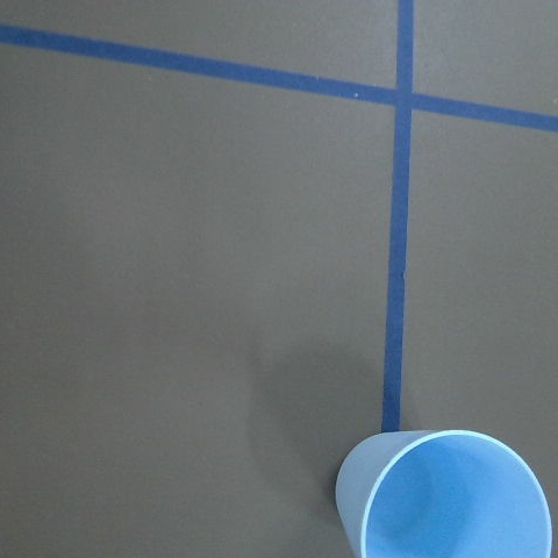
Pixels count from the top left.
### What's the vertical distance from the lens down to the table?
30.9 cm

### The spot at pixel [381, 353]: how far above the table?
0.0 cm

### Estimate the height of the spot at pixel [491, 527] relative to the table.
5.0 cm

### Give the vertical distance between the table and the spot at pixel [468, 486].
3.4 cm

